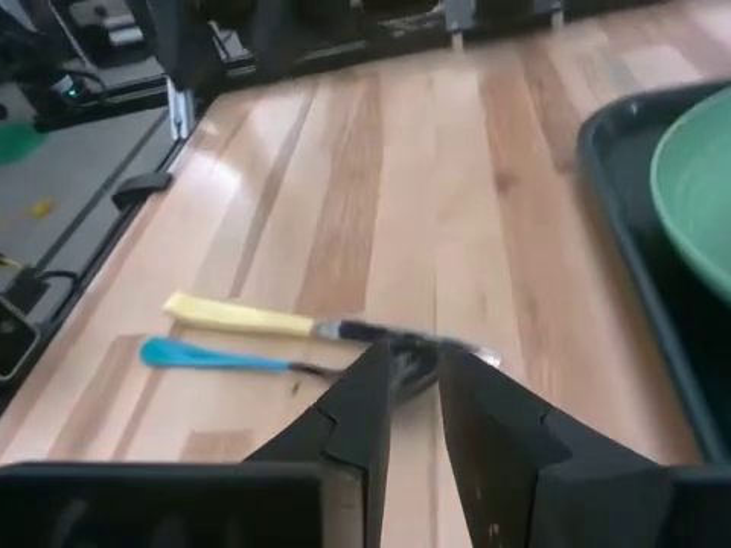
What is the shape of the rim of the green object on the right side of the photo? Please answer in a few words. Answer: Curved, apparently round
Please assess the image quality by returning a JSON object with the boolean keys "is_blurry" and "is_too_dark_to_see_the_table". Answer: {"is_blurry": true, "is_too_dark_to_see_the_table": false}
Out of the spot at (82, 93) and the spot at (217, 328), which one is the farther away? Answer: My answer is the spot at (82, 93).
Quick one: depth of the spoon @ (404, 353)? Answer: Close to 242 millimeters.
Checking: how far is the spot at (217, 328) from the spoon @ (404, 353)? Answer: Looks like 137 millimeters.
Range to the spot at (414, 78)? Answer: The depth is 528 millimeters.
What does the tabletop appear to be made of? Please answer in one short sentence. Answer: The tabletop appears to be made of wood.
